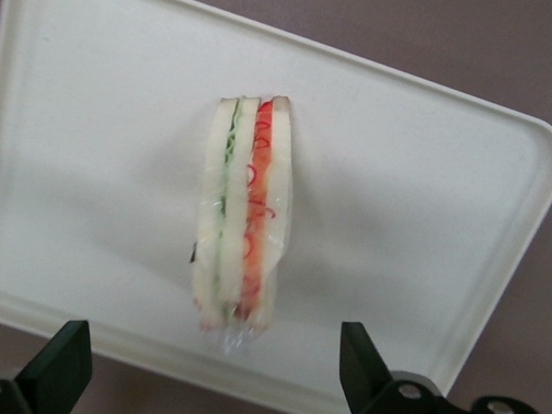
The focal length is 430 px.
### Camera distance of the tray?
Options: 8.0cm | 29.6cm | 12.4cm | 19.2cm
29.6cm

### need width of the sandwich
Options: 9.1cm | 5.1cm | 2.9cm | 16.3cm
5.1cm

